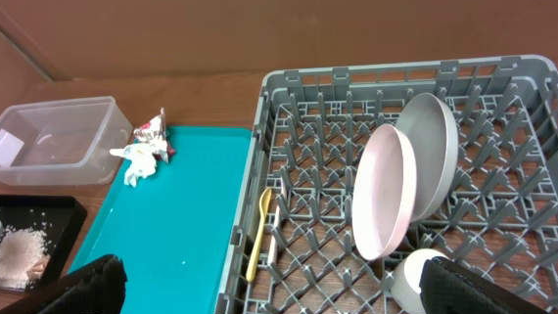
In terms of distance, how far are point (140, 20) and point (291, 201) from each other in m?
0.556

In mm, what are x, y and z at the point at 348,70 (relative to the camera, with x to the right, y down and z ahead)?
(131, -164, 604)

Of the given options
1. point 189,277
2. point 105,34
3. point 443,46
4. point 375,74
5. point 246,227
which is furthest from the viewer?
point 105,34

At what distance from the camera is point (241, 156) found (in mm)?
660

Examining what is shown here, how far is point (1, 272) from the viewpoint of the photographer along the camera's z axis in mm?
618

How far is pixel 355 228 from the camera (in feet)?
1.572

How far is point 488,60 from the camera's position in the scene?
551 millimetres

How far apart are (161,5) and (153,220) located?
18.40 inches

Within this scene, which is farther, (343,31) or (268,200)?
(343,31)

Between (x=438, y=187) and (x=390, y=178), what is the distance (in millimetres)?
88

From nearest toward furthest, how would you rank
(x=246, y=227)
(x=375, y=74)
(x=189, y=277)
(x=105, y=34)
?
(x=246, y=227) < (x=189, y=277) < (x=375, y=74) < (x=105, y=34)

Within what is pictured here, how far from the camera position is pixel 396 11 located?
611 mm

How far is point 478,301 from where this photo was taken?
0.071 metres

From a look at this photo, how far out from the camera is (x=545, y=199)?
1.599 ft

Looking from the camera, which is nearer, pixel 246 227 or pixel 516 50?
pixel 246 227

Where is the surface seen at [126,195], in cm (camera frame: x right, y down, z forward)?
(-32.3, 8.1, 66.5)

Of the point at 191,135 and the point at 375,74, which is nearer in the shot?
the point at 375,74

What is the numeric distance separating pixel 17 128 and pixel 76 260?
1.393 feet

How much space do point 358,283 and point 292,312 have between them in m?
0.109

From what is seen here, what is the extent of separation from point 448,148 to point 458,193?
0.188 metres

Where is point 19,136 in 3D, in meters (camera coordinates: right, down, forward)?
(-0.657, -0.052, 0.779)

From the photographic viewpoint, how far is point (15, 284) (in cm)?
59.7

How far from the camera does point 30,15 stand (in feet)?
2.575
